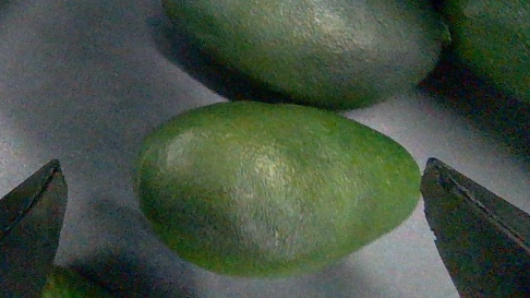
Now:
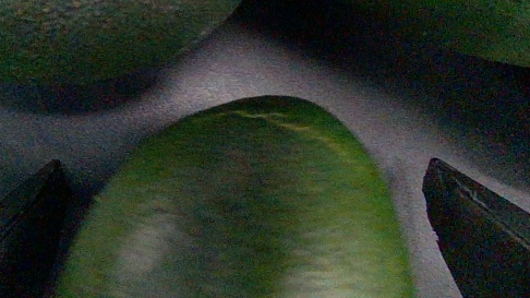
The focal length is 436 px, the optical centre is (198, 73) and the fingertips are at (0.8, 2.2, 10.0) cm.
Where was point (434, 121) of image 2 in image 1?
[519, 152]
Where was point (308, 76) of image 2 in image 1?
[434, 113]
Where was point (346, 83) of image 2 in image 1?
[457, 118]
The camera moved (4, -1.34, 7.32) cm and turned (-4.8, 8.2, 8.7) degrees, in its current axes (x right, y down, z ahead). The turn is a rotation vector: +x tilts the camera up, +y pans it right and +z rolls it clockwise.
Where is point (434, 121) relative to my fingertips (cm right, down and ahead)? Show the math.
In image 1: (519, 152)
Lens distortion: small
Corrected for the turn = (519, 152) rotated by (4.8, -8.2, -8.7) degrees = (434, 69)
Disparity in y = 69 - 121 = -52 px
Pixels from centre = 69 - 73 = -4 px
Depth = (focal length * move down - pixels from centre * move ahead) / disparity = (436 * (-1.34) - (-4) * 7.32) / (-52) = (-584.24 - (-29.28)) / (-52) = -554.96 / (-52) = 10.7 cm
Right of the camera = (x - centre x) * depth / focal length = (434 - 198) * 10.7 / 436 = 5.8 cm
Down from the camera = (y - centre y) * depth / focal length = (121 - 73) * 10.7 / 436 = 1.2 cm
Offset = (right, down, depth) - fingertips = (5.8, 1.2, 10.7) - (0.8, 2.2, 10.0) = (5.0, -1.0, 0.7) cm
Between the fingers? no
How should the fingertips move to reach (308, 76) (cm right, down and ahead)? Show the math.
In image 1: (434, 113)
Lens distortion: small
Corrected for the turn = (434, 113) rotated by (4.8, -8.2, -8.7) degrees = (359, 46)
Disparity in x = 359 - 308 = 51 px
Pixels from centre = 359 - 198 = 161 px
Depth = (focal length * move right - pixels from centre * move ahead) / disparity = (436 * 4 - 161 * 7.32) / 51 = (1744 - 1178.52) / 51 = 565.48 / 51 = 11.1 cm
Right of the camera = (x - centre x) * depth / focal length = (308 - 198) * 11.1 / 436 = 2.8 cm
Down from the camera = (y - centre y) * depth / focal length = (76 - 73) * 11.1 / 436 = 0.1 cm
Offset = (right, down, depth) - fingertips = (2.8, 0.1, 11.1) - (0.8, 2.2, 10.0) = (2.0, -2.1, 1.1) cm
Between the fingers? no
